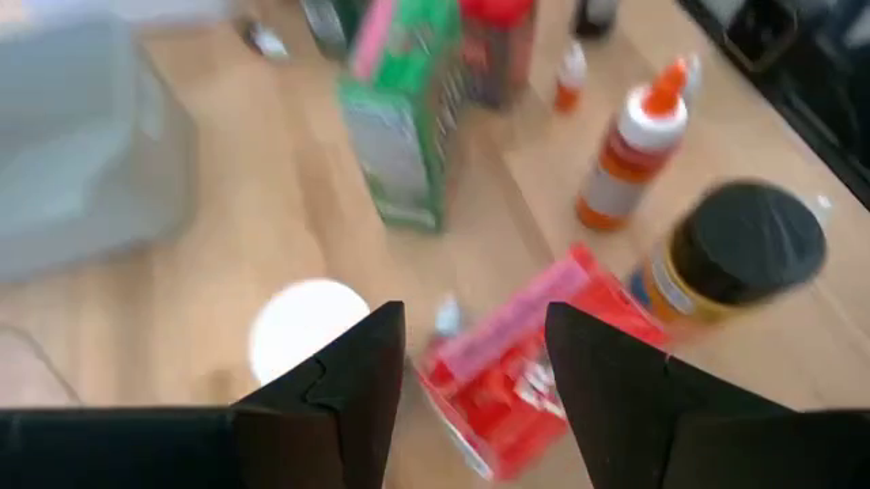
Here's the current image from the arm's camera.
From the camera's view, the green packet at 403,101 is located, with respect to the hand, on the left.
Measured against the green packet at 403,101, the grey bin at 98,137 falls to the left in the image.
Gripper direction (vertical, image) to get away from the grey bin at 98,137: down.
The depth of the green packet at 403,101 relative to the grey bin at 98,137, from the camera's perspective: closer.
